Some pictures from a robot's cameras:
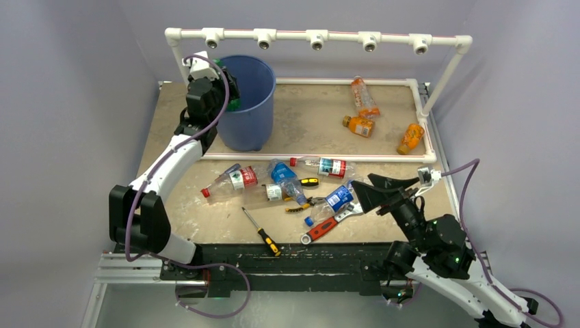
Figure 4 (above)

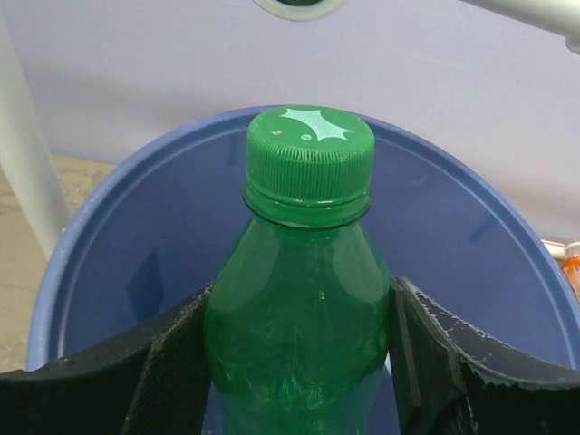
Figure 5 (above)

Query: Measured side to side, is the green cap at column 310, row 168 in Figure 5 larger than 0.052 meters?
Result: No
